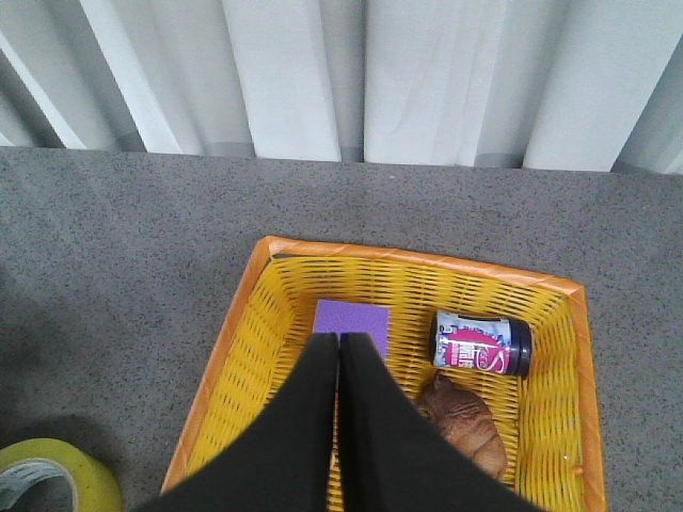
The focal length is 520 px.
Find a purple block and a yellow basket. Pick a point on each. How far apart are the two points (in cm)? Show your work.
Purple block: at (337, 317), depth ≈ 42.7 cm
Yellow basket: at (544, 413), depth ≈ 41.5 cm
Offset across the image ≈ 17.8 cm
Depth offset = 42.7 - 41.5 = 1.2 cm
Total distance = √(offset across the image² + depth offset²) = √(17.8² + 1.2²) = 17.8 cm
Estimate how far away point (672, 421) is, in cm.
43.8
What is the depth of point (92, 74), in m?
0.585
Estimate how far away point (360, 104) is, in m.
0.562
